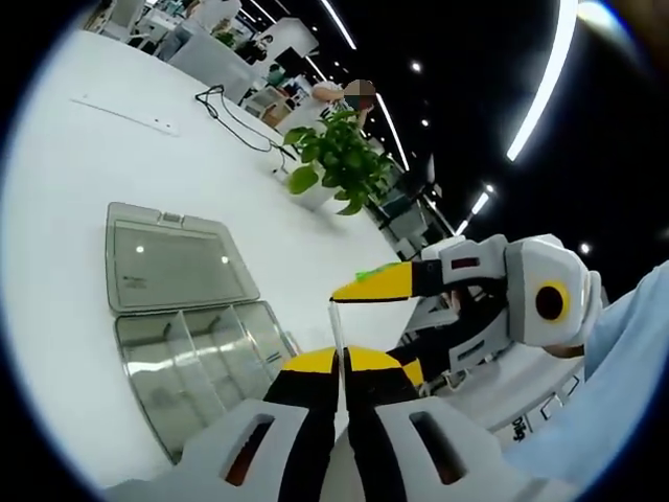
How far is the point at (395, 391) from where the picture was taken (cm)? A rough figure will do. 6
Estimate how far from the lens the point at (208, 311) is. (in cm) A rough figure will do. 16
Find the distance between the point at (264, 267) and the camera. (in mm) 329
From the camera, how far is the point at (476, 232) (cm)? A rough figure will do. 485
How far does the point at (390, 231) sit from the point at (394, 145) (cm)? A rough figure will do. 223
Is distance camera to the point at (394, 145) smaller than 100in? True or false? false
